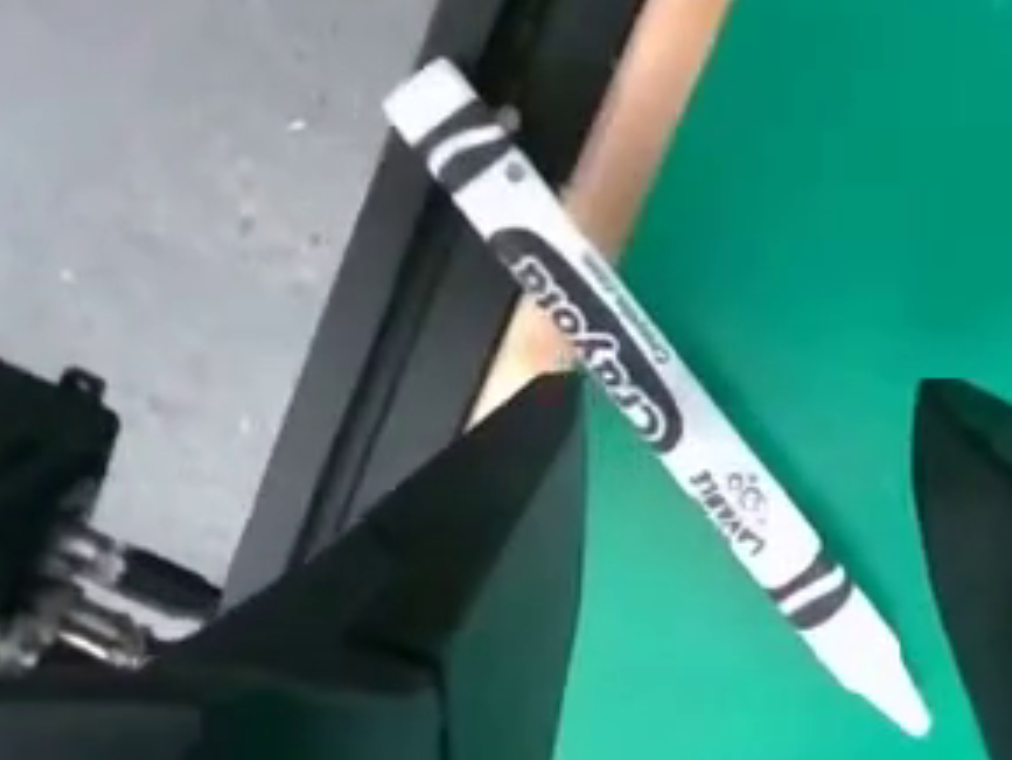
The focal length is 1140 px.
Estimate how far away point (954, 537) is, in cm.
9.7
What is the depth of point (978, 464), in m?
0.091
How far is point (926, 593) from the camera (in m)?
0.130
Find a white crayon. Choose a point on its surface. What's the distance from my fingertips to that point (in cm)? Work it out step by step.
Where the fingertips would meet: at (779, 435), depth ≈ 10.9 cm
White crayon: at (439, 113), depth ≈ 11.7 cm
Forward = object depth - fingertip depth = 11.7 - 10.9 = 0.8 cm
Right of the fingertips ≈ -3.4 cm
Down from the fingertips ≈ -3.2 cm
Straight-line distance = √(forward² + right² + down²) = √(0.8² + (-3.4)² + (-3.2)²) = 4.7 cm
